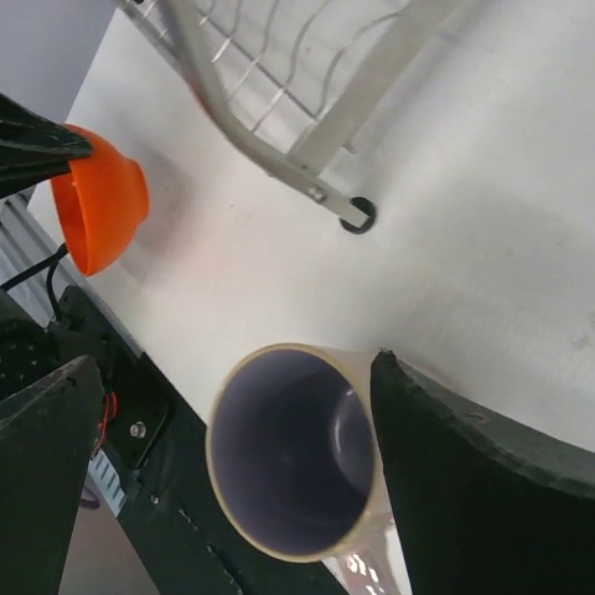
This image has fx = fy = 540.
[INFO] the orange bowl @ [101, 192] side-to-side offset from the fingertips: left by 90mm
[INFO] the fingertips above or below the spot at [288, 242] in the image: below
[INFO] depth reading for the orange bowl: 354mm
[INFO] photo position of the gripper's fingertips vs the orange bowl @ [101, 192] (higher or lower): lower
